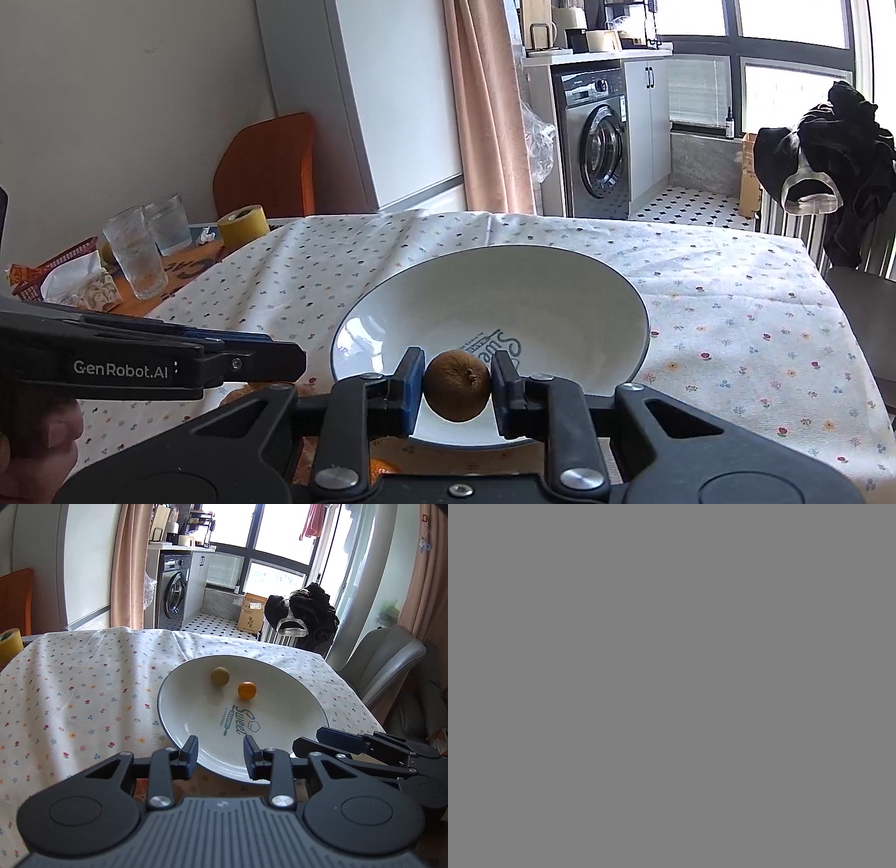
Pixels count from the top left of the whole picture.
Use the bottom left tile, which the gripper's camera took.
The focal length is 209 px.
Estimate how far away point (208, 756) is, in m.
0.203
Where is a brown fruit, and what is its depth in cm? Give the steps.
Position in the image: (219, 676)
Edge pixels: (219, 666), (219, 686)
Size in the image = 686 - 666 = 20 px
Physical size ≈ 2.8 cm
Distance from the camera = focal length * physical size / size in the image = 209 * 2.8 / 20 = 29.3 cm
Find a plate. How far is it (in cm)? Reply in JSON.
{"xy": [178, 725], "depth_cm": 21.6}
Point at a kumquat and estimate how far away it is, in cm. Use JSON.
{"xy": [247, 690], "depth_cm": 28.3}
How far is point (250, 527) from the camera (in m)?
2.001
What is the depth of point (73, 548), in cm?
53.8
